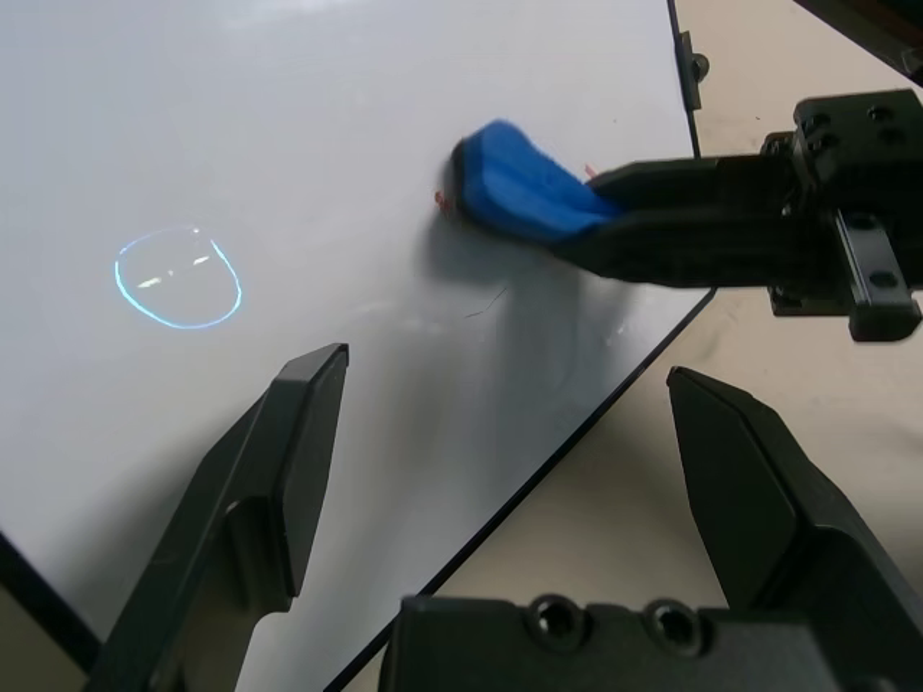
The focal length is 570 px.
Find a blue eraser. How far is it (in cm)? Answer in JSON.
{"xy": [514, 191], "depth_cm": 17.6}
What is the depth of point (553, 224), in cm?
18.2
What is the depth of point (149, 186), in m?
0.119
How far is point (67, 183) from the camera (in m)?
0.109
